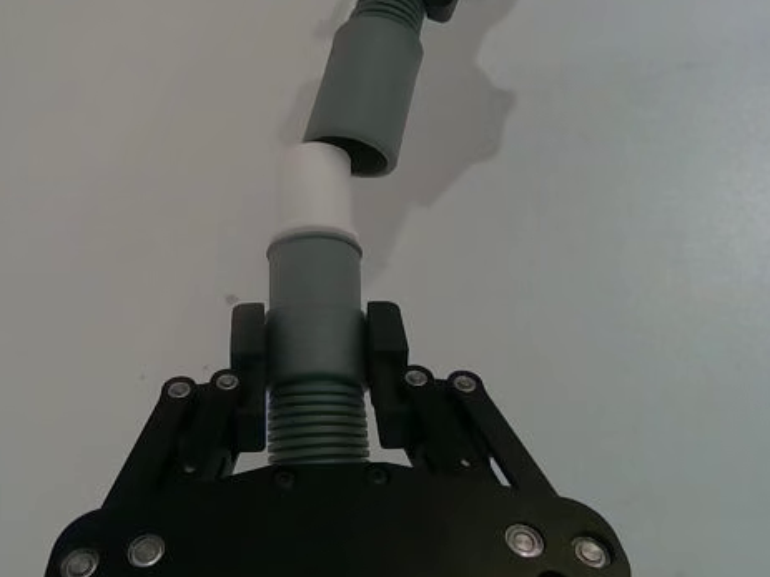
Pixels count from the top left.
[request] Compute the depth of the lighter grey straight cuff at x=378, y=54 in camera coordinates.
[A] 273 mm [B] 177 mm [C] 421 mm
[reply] B
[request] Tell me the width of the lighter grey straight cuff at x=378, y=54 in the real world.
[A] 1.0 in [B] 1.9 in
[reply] A
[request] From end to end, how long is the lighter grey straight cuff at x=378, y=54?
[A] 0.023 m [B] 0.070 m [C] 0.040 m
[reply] C
